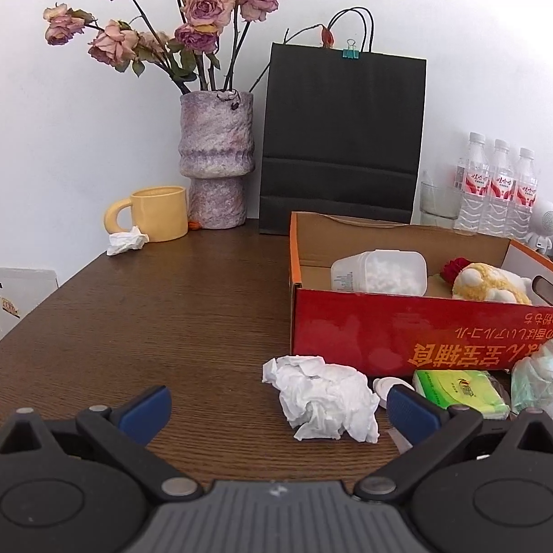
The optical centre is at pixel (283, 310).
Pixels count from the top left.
Question: Locate the white tissue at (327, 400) in 3D relative to the camera. Output x, y, z in centimetres, where the axes are x right, y down, z forward.
Answer: (2.8, 5.7, 19.5)

Question: Estimate the camera-relative 3D coordinates of the plush toy. Units: centimetres. Axes: x right, y down, z forward.
Answer: (20.3, -2.4, 30.3)

Question: Estimate where the yellow mug is relative to the camera in 3D, returning x, y, z in centimetres with axes x right, y down, z forward.
Answer: (-19.1, -14.5, 49.5)

